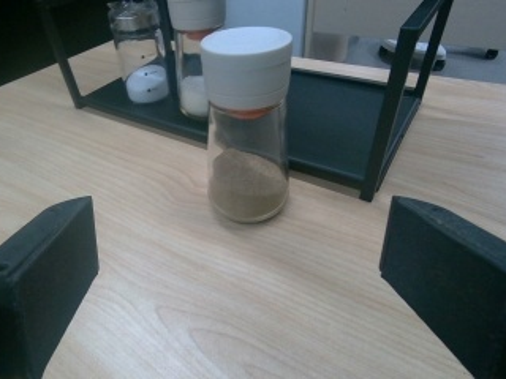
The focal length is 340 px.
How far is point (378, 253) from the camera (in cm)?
25.2
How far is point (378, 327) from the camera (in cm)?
21.0
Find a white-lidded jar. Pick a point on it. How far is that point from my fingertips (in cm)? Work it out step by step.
Where the fingertips would meet: at (236, 215), depth: about 11.2 cm
White-lidded jar: at (245, 52), depth: about 19.7 cm
Ahead = object depth - fingertip depth = 19.7 - 11.2 = 8.5 cm
Right of the fingertips: about 1.2 cm
Down from the fingertips: about -8.8 cm
Total distance = sqrt(ahead^2 + right^2 + down^2) = sqrt(8.5^2 + 1.2^2 + (-8.8)^2) = 12.3 cm
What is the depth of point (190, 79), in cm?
37.0
